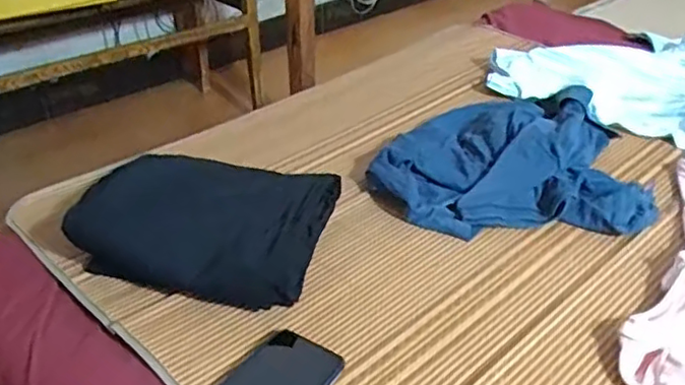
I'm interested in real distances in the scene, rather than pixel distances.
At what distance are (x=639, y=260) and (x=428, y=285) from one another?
0.813ft

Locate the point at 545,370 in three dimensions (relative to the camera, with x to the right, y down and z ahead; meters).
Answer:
(0.186, 0.163, 0.606)

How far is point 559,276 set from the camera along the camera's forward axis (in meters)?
0.714

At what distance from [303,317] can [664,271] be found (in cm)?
40.3

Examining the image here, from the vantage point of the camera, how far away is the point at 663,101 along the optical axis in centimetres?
105.8

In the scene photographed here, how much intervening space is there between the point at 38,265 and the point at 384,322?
37.9cm

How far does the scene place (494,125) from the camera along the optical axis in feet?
2.962

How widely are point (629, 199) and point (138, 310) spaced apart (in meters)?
0.581

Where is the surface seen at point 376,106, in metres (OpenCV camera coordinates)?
(0.057, -0.145, 1.082)

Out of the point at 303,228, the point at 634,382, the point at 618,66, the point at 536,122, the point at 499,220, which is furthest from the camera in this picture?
the point at 618,66

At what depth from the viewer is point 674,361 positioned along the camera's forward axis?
583mm

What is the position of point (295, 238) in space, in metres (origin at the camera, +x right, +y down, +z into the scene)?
(-0.050, 0.048, 0.675)

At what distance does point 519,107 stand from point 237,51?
138.3 cm

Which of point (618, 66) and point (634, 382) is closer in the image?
point (634, 382)

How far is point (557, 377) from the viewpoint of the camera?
0.601 meters

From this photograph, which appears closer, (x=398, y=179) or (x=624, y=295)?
(x=624, y=295)

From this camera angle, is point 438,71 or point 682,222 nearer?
point 682,222

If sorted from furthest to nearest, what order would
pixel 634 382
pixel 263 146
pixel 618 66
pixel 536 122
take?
pixel 618 66, pixel 263 146, pixel 536 122, pixel 634 382

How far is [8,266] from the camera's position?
0.698 m

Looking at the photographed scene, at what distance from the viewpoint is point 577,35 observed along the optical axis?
134.6 centimetres

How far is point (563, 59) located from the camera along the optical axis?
1130 mm

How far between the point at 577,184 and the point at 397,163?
0.731 ft

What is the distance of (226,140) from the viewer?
3.182ft
